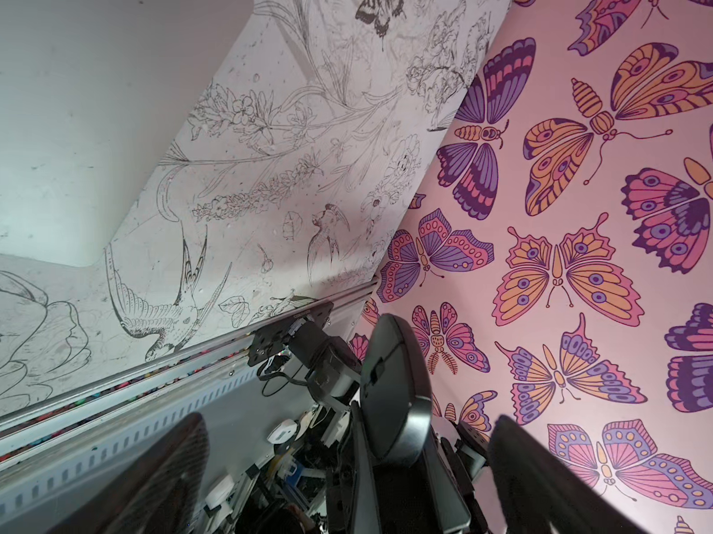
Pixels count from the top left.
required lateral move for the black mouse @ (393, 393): Right.
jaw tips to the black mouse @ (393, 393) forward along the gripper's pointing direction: 4.6 centimetres.
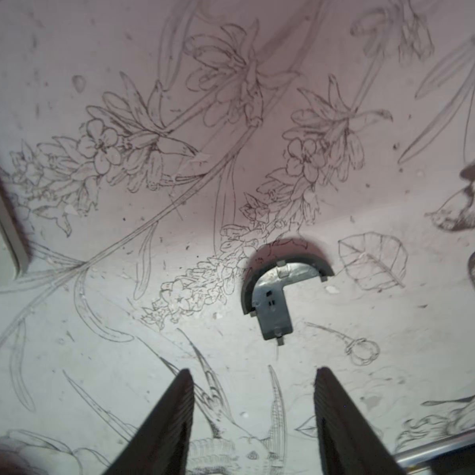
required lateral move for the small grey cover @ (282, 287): Right.
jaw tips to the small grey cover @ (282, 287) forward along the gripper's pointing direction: 6.4 centimetres.
